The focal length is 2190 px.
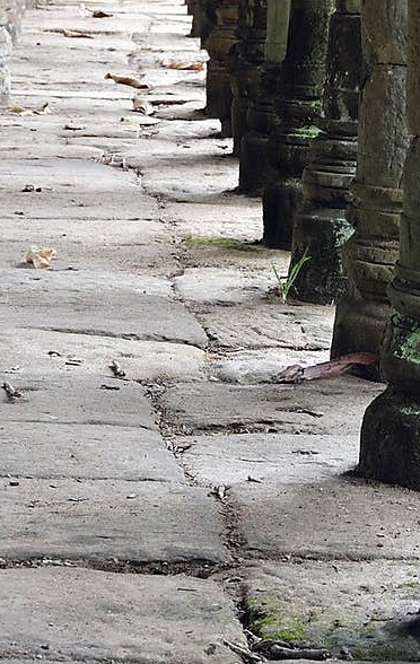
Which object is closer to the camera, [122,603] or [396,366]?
[122,603]

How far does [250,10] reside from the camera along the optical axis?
46.7 ft

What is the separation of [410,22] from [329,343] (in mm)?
2584

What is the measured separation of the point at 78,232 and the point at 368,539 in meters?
5.61

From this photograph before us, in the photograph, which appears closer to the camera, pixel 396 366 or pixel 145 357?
pixel 396 366

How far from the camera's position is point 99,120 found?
1663 cm

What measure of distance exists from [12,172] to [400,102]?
594 cm

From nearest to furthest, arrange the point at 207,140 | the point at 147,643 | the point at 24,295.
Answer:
1. the point at 147,643
2. the point at 24,295
3. the point at 207,140

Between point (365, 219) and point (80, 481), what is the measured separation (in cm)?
206

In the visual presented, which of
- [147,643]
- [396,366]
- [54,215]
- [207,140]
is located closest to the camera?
[147,643]

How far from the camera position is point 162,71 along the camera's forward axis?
799 inches

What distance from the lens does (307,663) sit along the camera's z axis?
16.8ft

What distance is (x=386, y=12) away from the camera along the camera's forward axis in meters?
7.93

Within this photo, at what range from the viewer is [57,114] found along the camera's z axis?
1690 cm

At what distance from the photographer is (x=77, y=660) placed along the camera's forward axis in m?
5.04

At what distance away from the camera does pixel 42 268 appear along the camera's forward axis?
34.3 feet

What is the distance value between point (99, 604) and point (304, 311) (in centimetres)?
439

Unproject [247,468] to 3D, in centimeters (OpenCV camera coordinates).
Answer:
(12, 43, 697)

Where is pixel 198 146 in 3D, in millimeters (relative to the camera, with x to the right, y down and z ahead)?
(-83, -1298, 15289)

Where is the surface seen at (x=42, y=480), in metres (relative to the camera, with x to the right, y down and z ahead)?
(-0.51, 0.45, 6.65)

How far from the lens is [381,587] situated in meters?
5.75

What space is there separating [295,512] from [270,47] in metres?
6.98

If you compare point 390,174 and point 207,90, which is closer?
point 390,174
